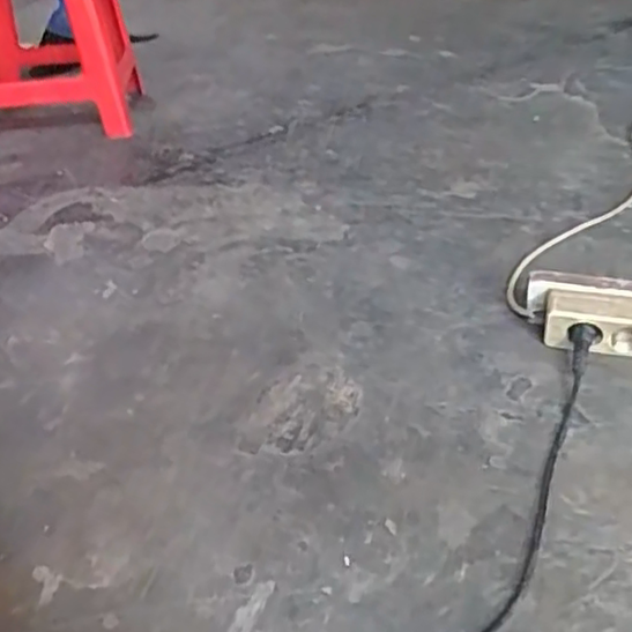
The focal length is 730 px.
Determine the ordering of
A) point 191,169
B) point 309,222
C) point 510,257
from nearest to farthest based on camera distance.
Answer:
point 510,257 < point 309,222 < point 191,169

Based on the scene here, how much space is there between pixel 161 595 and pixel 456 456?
29.1 centimetres

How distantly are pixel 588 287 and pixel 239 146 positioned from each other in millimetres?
753

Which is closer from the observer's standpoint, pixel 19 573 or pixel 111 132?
pixel 19 573

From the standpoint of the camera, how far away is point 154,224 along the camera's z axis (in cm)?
109.3

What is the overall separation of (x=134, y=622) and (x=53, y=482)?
183 mm

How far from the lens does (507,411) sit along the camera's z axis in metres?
0.742

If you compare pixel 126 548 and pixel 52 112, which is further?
pixel 52 112

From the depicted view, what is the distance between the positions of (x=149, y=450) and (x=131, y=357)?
0.492 feet

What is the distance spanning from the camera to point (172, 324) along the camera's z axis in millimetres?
880

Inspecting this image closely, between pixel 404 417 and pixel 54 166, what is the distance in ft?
3.008

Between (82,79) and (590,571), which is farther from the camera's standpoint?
(82,79)

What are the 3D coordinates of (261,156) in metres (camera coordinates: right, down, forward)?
(-0.099, -0.290, 1.297)

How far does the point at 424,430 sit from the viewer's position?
2.376 feet

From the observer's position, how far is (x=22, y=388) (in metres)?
0.798

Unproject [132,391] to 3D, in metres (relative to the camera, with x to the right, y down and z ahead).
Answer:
(-0.199, 0.080, 0.788)

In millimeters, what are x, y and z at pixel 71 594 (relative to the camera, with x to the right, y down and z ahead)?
(-195, 220, 587)

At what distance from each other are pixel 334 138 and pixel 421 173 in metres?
0.226

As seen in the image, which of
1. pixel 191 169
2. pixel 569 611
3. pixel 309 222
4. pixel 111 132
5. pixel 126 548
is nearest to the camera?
pixel 569 611

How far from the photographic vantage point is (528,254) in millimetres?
967

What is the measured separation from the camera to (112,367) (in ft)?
2.687

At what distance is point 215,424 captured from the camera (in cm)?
73.9

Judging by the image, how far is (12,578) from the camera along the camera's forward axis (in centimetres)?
60.7
